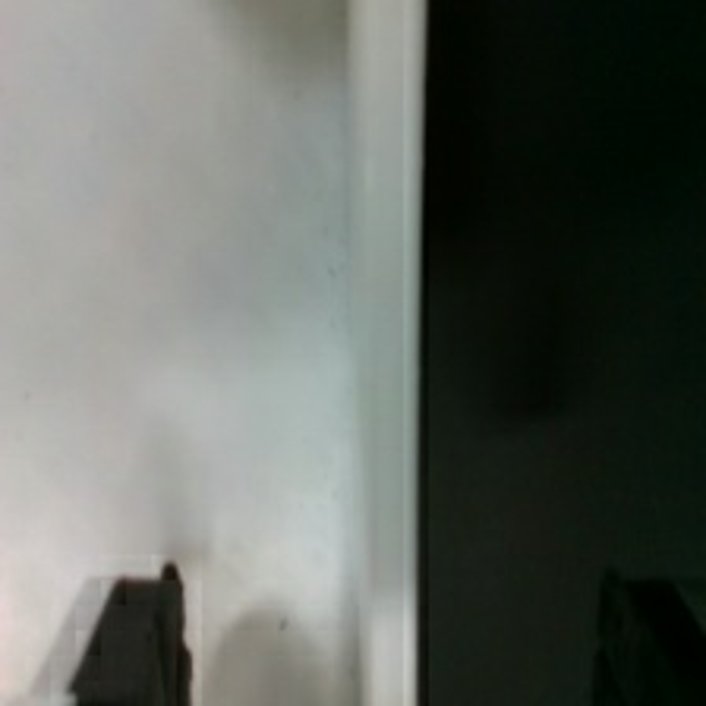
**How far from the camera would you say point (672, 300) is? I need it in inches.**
About 4.0 inches.

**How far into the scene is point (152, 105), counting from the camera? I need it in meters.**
About 0.078 meters.

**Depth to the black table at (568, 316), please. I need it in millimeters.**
About 87 millimeters.

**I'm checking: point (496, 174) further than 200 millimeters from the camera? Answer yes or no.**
No.

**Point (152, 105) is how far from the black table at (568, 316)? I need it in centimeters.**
About 7.2 centimeters.

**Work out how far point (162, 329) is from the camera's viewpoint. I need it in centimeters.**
About 8.5 centimeters.

